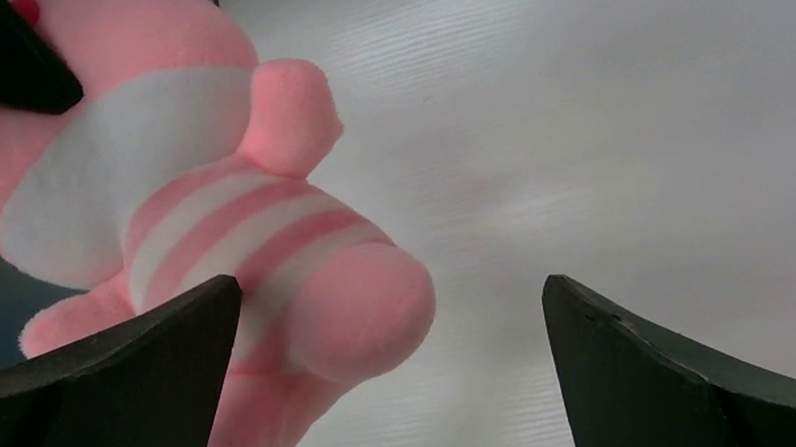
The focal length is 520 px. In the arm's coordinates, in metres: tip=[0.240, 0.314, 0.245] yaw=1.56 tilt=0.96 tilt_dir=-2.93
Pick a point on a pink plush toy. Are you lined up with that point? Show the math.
Pink plush toy: at (168, 183)
Where the gripper would land if lowered straight down: (390, 287)
Error right in the image ≈ -0.074 m
Error up in the image ≈ 0.031 m
Image right, in the arm's axes = (cos(yaw), sin(yaw)) = (cos(1.56), sin(1.56)) = (0.011, 1.000)
Image up, in the arm's axes = (-sin(yaw), cos(yaw)) = (-1.000, 0.011)
Move = error right × image right + error up × image up = -0.074 × (0.011, 1.000) + 0.031 × (-1.000, 0.011) = (-0.032, -0.074) m
Target = tip + move = (0.240, 0.314) + (-0.032, -0.074) = (0.208, 0.240) m
Length of the move = √((-0.032)² + (-0.074)²) = 0.081 m
Lined up (within 0.02 m)? 0.081 ≥ 0.02, so no
